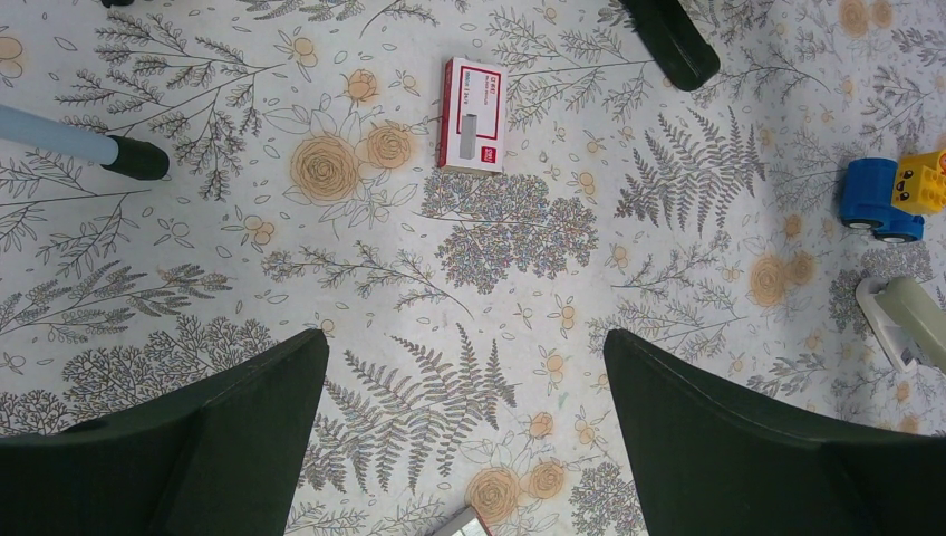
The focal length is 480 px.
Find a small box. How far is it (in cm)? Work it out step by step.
Location: (474, 80)
Edge pixels: (470, 171), (477, 63)
Size in pixels = sqrt((477 - 470)^2 + (171 - 63)^2) = 108 px
True size: about 6.8 cm
Distance = focal length * true size / size in pixels = 480 * 6.8 / 108 = 30.2 cm
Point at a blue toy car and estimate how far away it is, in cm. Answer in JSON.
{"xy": [868, 212], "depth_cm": 41.1}
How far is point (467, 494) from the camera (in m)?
0.317
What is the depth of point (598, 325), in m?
0.349
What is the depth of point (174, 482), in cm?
7.2
